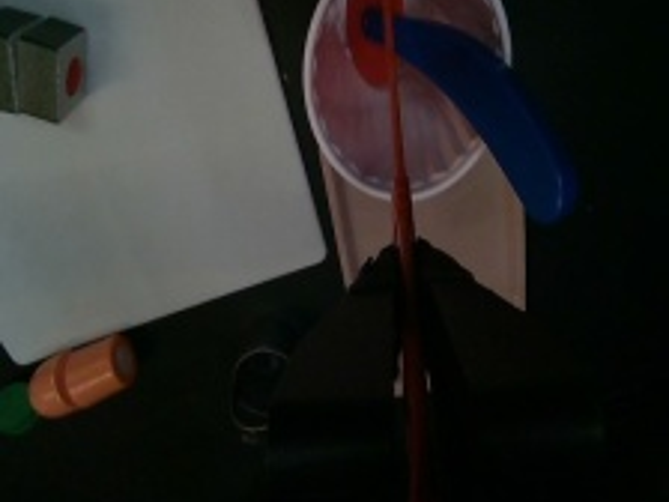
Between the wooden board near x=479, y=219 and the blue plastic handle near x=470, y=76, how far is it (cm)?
I get 17.4 centimeters.
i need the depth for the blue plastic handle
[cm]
About 22.7 centimeters.
